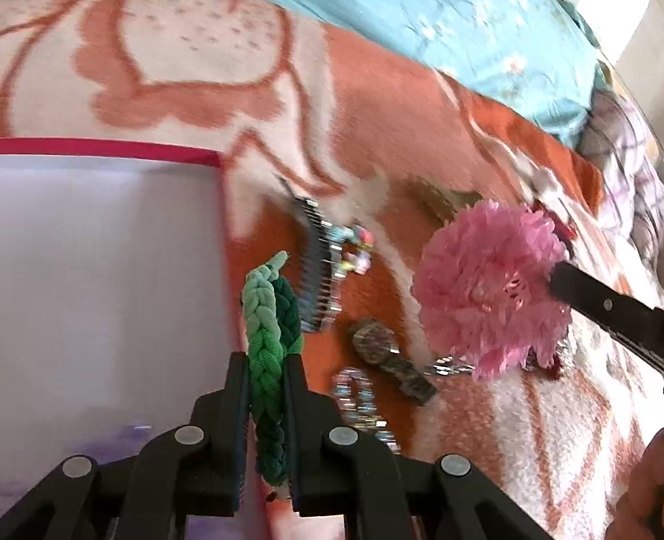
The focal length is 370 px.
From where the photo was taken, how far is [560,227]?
1.465 ft

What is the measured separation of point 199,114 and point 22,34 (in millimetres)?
244

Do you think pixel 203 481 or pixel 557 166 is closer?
pixel 203 481

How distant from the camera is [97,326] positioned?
171mm

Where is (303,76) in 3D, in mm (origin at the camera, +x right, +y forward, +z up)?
(-26, 396, 231)

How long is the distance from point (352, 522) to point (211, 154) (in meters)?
0.249

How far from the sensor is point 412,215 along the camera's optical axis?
0.367 m

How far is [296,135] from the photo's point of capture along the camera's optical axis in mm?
360

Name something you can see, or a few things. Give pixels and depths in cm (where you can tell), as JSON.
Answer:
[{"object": "bead bracelet", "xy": [357, 403]}, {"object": "red-edged white box", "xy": [216, 158], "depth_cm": 25.2}, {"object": "watch", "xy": [387, 350], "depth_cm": 26.6}, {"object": "black comb", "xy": [317, 272], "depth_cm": 26.2}, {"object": "green braided bracelet", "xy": [271, 320]}, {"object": "orange blanket", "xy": [399, 105], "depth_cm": 45.5}]

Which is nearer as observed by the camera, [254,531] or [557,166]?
[254,531]

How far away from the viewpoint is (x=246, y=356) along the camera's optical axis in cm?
11.4

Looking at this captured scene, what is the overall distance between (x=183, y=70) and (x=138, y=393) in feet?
1.031

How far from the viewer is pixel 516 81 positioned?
59.6cm

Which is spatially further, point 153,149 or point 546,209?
point 546,209

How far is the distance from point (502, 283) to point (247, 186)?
0.681 ft

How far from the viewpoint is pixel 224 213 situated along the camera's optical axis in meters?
0.228

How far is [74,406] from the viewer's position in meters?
0.142

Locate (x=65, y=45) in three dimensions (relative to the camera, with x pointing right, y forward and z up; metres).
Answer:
(-0.261, 0.251, 0.239)
